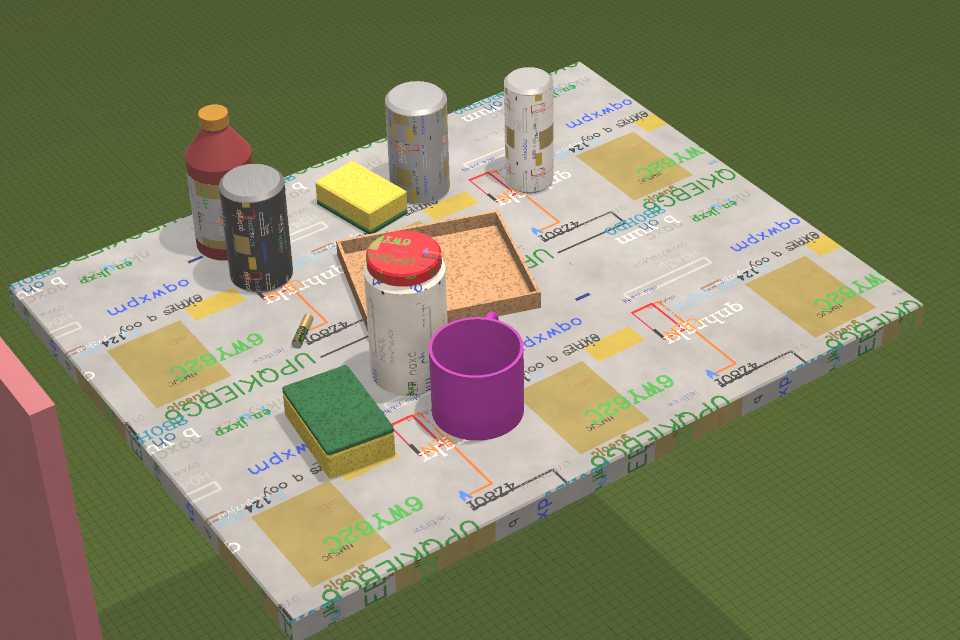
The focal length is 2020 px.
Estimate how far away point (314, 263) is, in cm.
213.0
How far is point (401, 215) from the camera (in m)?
2.19
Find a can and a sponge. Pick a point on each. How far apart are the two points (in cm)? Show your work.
Can: pixel (418, 141), depth ≈ 215.2 cm
Sponge: pixel (361, 197), depth ≈ 216.8 cm
Offset across the image ≈ 8.5 cm
Depth offset = 216.8 - 215.2 = 1.6 cm
Distance = √(offset across the image² + depth offset²) = √(8.5² + 1.6²) = 8.6 cm
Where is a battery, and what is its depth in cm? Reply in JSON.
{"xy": [302, 331], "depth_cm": 202.5}
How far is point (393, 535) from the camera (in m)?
1.81
